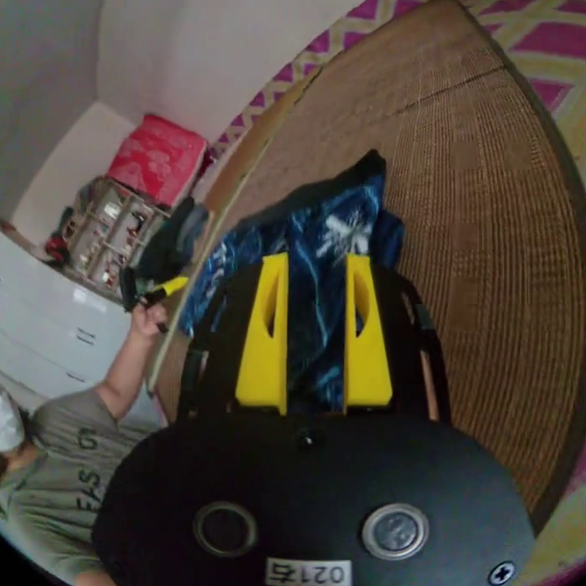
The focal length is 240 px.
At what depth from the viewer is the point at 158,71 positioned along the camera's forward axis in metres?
1.784

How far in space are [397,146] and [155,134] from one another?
380.4 centimetres

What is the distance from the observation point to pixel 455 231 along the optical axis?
24.8 cm

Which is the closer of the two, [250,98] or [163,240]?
[163,240]

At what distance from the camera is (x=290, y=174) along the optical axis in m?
0.698

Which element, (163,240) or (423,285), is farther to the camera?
(163,240)

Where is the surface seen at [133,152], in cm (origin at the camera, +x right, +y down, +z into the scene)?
(-238.3, -190.6, 260.7)

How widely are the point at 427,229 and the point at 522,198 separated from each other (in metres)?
0.136

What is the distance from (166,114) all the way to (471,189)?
399.1cm

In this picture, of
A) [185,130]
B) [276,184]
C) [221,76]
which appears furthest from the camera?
[185,130]

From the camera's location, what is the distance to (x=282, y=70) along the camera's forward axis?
1532 millimetres

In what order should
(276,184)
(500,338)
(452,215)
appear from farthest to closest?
(276,184)
(452,215)
(500,338)

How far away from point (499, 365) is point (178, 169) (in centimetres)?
373.4

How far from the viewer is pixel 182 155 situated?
2857 mm

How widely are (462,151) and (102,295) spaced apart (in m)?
3.595

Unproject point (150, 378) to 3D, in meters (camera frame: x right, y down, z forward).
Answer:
(-0.672, 0.420, 0.989)

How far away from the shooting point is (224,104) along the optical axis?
2.177m

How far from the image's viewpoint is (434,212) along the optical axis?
11.01 inches

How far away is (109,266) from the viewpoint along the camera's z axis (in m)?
2.968

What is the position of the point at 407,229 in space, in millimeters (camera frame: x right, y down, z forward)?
(166, -88, 307)

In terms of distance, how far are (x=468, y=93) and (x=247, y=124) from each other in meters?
2.805

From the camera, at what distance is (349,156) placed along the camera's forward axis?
19.27 inches

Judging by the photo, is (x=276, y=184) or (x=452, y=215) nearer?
(x=452, y=215)
